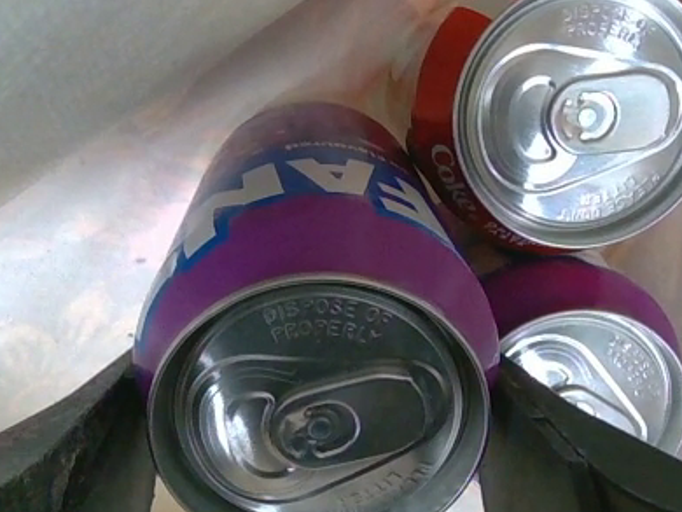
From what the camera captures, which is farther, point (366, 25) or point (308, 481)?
point (366, 25)

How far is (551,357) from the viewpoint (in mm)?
151

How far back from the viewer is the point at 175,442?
0.363 feet

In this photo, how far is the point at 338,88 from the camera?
0.19 m

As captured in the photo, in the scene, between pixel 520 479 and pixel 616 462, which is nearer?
pixel 616 462

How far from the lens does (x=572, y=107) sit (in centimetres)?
13.3

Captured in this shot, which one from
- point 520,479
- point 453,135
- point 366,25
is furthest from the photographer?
point 366,25

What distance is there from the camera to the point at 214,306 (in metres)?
0.10

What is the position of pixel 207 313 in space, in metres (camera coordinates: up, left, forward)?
(-0.009, 0.020, 0.101)

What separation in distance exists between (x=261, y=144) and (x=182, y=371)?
57 mm

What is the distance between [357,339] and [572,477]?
1.43 inches

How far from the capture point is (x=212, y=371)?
10.5 cm

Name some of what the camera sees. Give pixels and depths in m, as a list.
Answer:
- purple can [315, 399]: 0.107 m

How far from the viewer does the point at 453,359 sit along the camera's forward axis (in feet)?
0.35

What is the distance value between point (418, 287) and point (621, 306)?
6.5 centimetres

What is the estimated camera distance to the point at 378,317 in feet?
0.34

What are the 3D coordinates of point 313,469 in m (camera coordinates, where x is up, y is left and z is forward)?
(-0.035, 0.004, 0.113)

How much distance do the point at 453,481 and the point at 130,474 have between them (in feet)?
0.18
